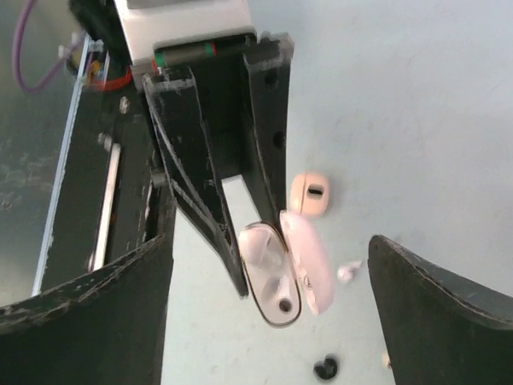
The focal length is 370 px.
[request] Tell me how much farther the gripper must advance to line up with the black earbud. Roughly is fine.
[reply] 3cm
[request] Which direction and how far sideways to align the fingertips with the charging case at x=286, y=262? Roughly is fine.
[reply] right 1cm
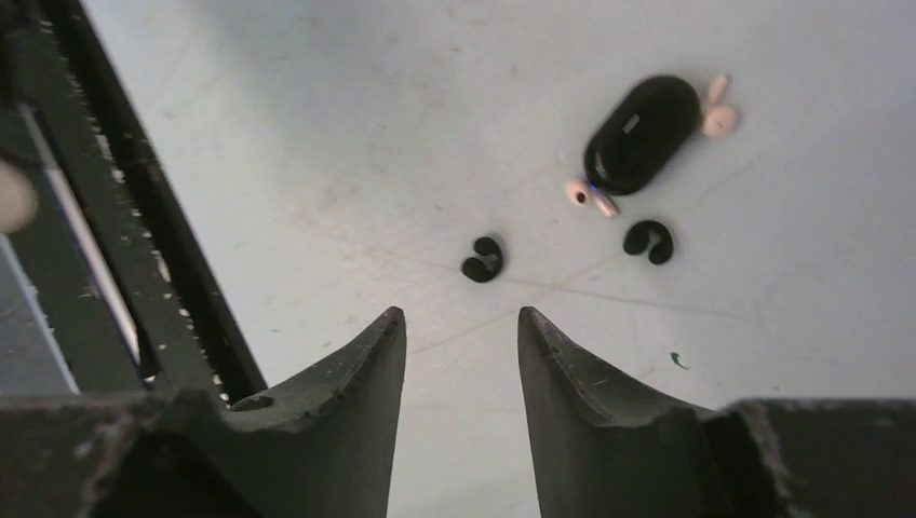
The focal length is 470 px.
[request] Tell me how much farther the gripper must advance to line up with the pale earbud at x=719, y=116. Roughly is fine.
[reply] 12cm
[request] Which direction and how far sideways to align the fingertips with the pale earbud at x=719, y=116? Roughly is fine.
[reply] right 13cm
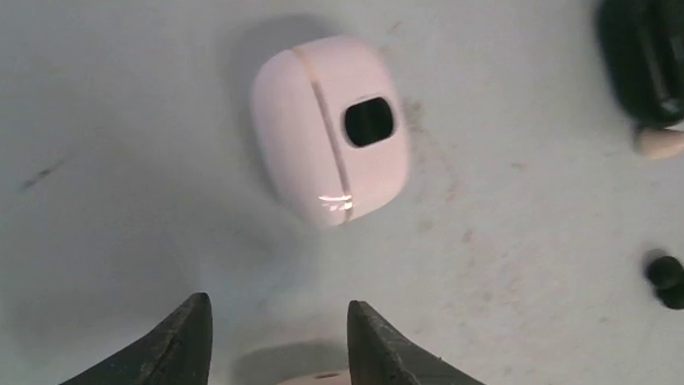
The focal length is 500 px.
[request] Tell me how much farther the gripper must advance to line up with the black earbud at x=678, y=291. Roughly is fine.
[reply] 5cm
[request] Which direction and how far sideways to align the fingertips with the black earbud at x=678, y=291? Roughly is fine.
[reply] right 19cm
